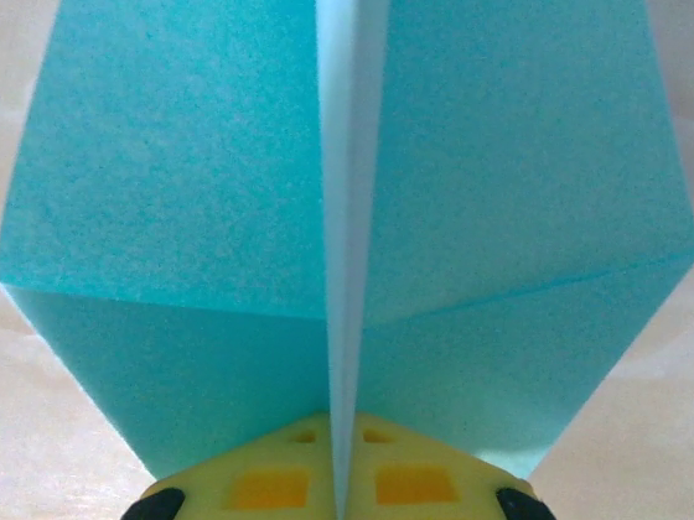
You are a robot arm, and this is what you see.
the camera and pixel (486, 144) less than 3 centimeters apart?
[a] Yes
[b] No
b
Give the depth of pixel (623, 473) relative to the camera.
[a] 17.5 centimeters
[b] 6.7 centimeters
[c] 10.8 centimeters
c
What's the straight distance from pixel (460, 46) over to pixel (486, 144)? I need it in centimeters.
1.5 centimeters
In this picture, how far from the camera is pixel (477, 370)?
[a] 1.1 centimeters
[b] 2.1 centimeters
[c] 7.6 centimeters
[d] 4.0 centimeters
c
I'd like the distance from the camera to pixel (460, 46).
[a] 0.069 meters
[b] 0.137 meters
a
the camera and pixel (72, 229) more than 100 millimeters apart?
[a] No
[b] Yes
a
